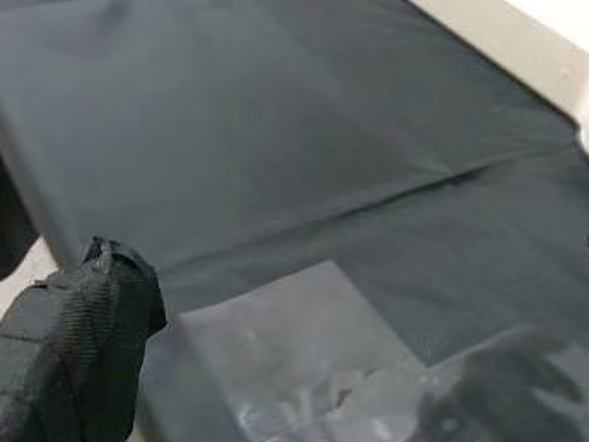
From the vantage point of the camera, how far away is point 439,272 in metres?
0.220

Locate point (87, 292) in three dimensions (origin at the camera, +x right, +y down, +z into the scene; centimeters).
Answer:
(-2.4, 0.8, 8.3)

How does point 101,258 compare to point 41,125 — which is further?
point 41,125

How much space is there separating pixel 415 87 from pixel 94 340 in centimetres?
25.6

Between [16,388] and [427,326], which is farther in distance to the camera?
[427,326]

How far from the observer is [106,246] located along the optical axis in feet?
0.313

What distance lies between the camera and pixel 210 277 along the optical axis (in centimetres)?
20.8

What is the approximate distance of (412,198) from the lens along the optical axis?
0.815 ft

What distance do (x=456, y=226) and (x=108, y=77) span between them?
154 millimetres

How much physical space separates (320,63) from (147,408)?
0.630 ft

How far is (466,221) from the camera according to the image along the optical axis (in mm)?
242

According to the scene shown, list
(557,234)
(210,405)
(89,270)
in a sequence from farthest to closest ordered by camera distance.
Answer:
(557,234), (210,405), (89,270)

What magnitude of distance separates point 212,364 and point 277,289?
33mm

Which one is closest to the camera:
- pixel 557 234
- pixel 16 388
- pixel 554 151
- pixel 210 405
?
pixel 16 388

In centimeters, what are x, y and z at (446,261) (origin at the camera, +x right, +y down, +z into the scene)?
(5.0, 1.3, 22.4)

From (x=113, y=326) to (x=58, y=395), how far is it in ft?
0.047

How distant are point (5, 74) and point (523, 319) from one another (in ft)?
0.715

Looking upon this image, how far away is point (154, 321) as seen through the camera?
101 mm

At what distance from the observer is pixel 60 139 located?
251 millimetres

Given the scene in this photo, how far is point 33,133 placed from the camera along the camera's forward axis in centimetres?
25.3

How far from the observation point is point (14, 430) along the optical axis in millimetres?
65

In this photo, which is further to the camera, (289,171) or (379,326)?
(289,171)

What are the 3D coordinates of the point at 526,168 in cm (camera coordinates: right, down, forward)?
(9.3, -2.1, 27.2)
